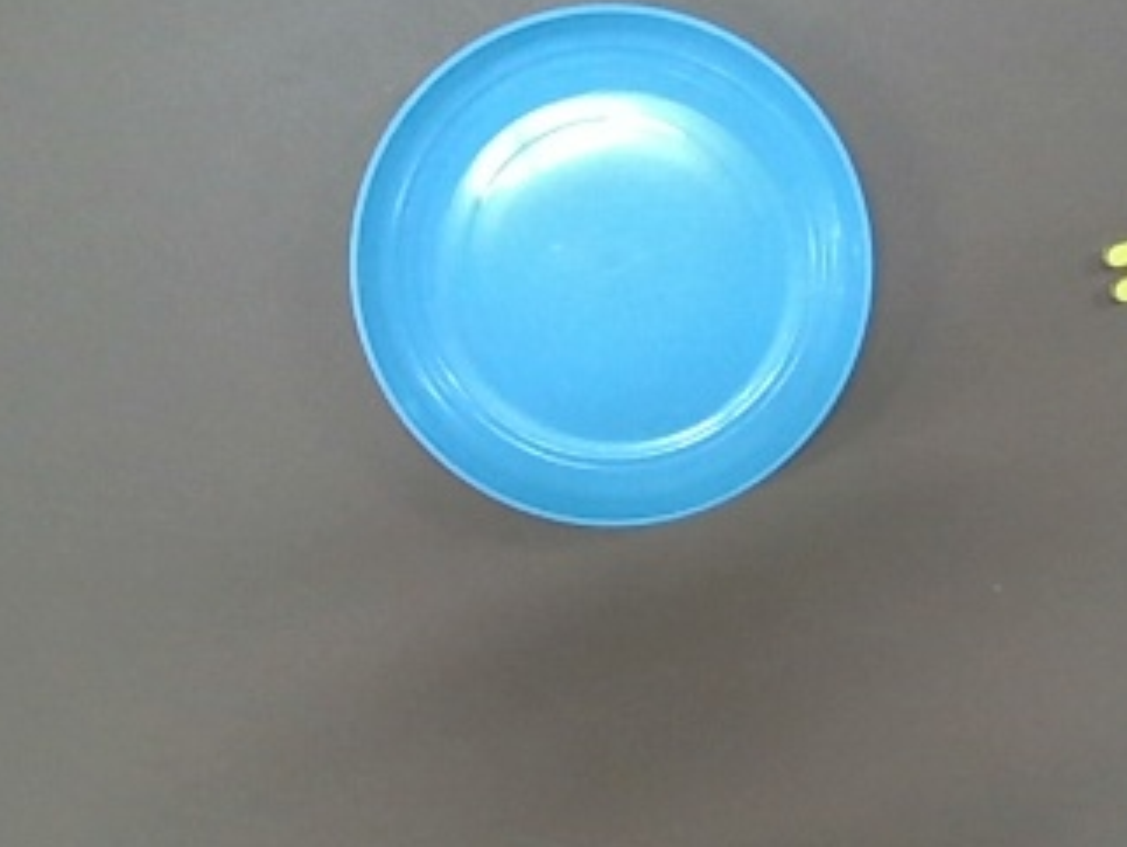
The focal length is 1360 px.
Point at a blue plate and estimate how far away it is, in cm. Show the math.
Location: (610, 239)
Endpoints: (351, 266), (869, 266)
Span in the image = 869 − 351 = 518 px
Real span ≈ 19.6 cm
Distance from the camera = focal length × real span ÷ span in the image = 1360 × 19.6 ÷ 518 = 51.5 cm
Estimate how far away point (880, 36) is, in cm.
52.3
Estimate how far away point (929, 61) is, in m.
0.526
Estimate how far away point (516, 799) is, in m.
0.579
